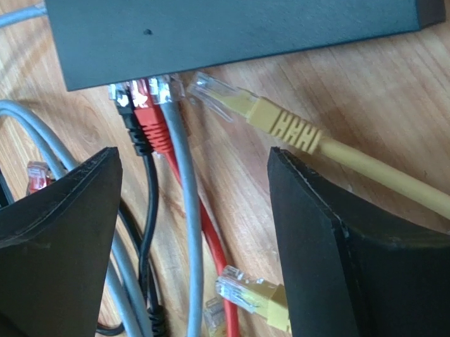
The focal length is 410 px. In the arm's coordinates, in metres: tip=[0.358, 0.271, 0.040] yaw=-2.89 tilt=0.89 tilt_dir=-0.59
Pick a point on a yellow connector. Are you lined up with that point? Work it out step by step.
Yellow connector: at (257, 294)
Spot straight below the gripper: (233, 139)
Offset right in the image ~ 0.027 m
Offset up in the image ~ -0.049 m
Image right, in the arm's axes = (cos(yaw), sin(yaw)) = (cos(-2.89), sin(-2.89)) = (-0.969, -0.249)
Image up, in the arm's axes = (-sin(yaw), cos(yaw)) = (0.249, -0.969)
Move = offset right * image right + offset up * image up = 0.027 * (-0.969, -0.249) + (-0.049) * (0.249, -0.969) = (-0.038, 0.041) m
Goal = tip + move = (0.358, 0.271) + (-0.038, 0.041) = (0.320, 0.312) m
Distance to move = sqrt((-0.038)**2 + 0.041**2) = 0.056 m
Lined up (within 0.02 m)? 0.056 >= 0.02, so no
